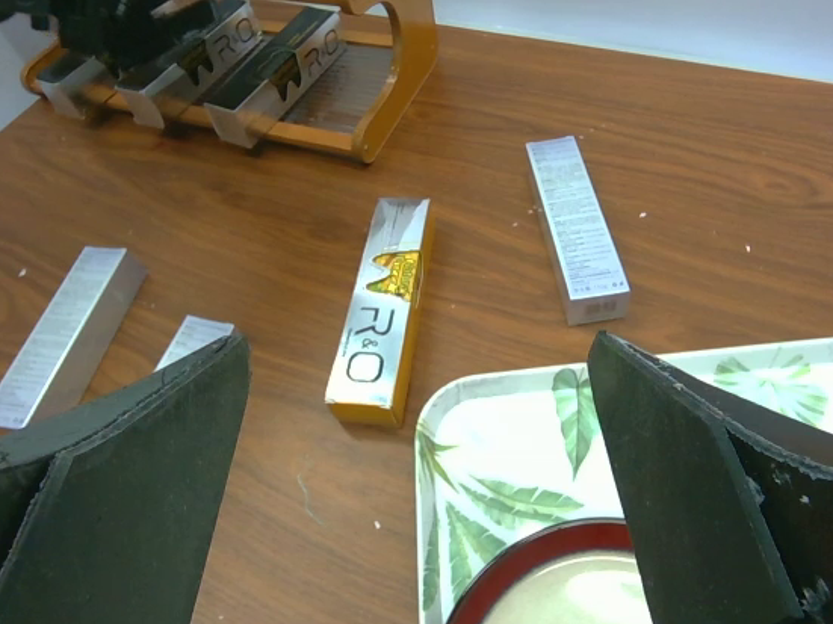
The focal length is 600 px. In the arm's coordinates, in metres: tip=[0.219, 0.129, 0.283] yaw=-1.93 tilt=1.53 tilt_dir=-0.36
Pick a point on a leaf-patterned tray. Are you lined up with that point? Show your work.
Leaf-patterned tray: at (513, 463)
Spot straight below the gripper: (485, 562)
Error right in the picture ~ 0.021 m
Error up in the picture ~ 0.064 m
Picture right, in the arm's axes = (cos(yaw), sin(yaw)) = (cos(-1.93), sin(-1.93)) = (-0.352, -0.936)
Picture up, in the arm's axes = (-sin(yaw), cos(yaw)) = (0.936, -0.352)
Move = error right * picture right + error up * picture up = 0.021 * (-0.352, -0.936) + 0.064 * (0.936, -0.352) = (0.053, -0.042) m
Goal = tip + move = (0.219, 0.129) + (0.053, -0.042) = (0.272, 0.087) m
Distance to move = sqrt(0.053**2 + (-0.042)**2) = 0.068 m
Lined up (within 0.02 m)? 0.068 >= 0.02, so no
